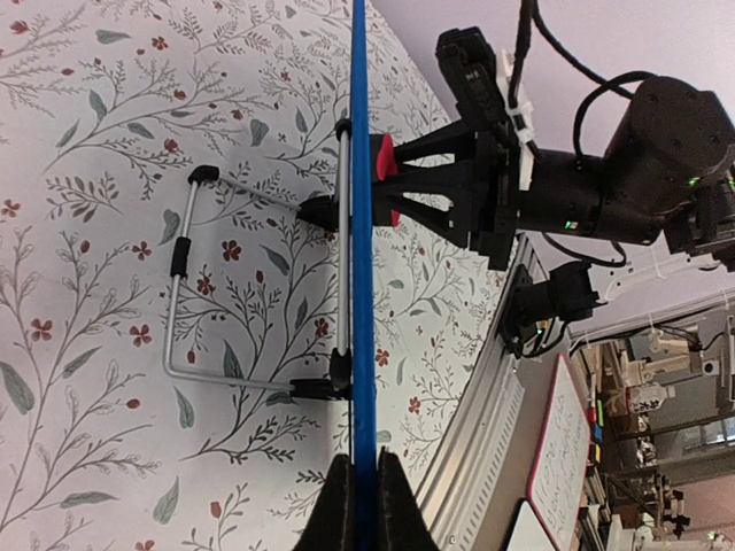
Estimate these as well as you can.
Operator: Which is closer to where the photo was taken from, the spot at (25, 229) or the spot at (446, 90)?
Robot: spot at (25, 229)
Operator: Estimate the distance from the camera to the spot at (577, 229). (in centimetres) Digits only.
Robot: 22.7
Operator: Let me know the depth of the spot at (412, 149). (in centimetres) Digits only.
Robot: 26.0
